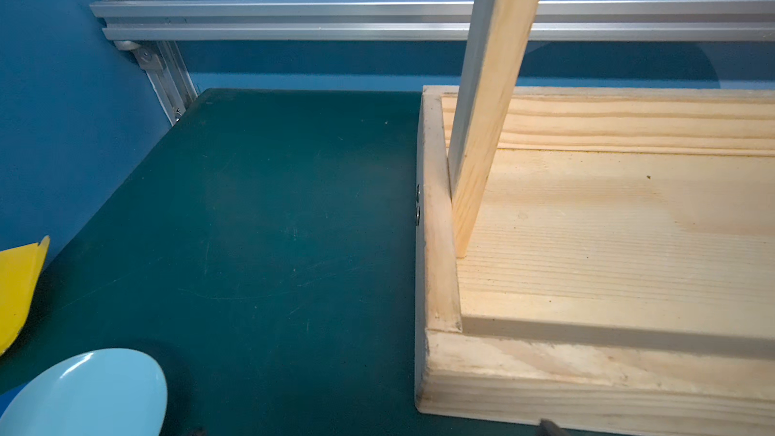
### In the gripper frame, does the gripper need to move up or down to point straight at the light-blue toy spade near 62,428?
down

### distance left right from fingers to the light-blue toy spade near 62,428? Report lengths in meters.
left: 0.147

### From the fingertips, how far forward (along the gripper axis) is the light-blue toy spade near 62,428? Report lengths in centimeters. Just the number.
3.8

